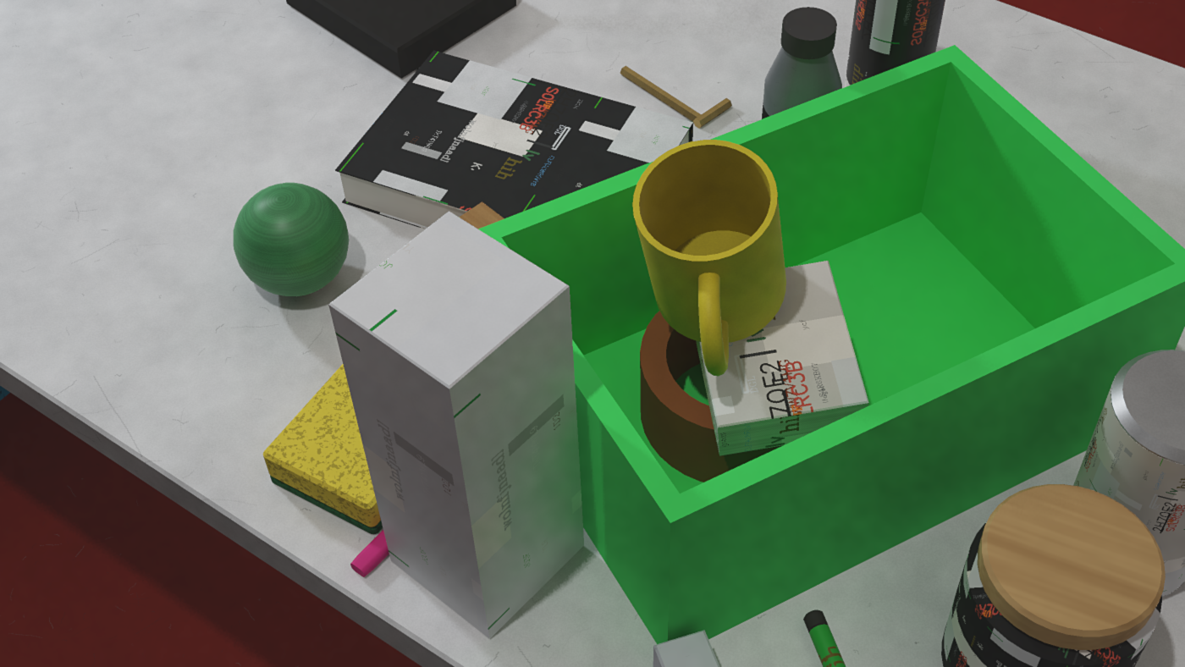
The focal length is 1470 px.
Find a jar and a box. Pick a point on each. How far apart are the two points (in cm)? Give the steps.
Jar: pixel (1056, 584), depth ≈ 62.1 cm
Box: pixel (467, 416), depth ≈ 59.6 cm
Difference in the image plane ≈ 25.7 cm
Depth difference = 62.1 - 59.6 = 2.5 cm
Straight-line distance = √(difference in the image plane² + depth difference²) = √(25.7² + 2.5²) = 25.8 cm
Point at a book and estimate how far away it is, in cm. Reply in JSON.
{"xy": [494, 143], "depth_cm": 92.0}
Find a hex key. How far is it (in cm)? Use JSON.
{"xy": [675, 102], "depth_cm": 97.4}
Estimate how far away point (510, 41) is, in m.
1.033
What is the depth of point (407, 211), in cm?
90.9
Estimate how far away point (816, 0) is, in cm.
105.4
